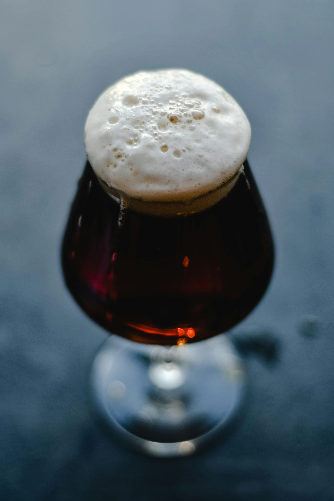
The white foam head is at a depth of 12.1 in.
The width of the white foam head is 2.5 in.
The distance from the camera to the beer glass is 12.8 in.
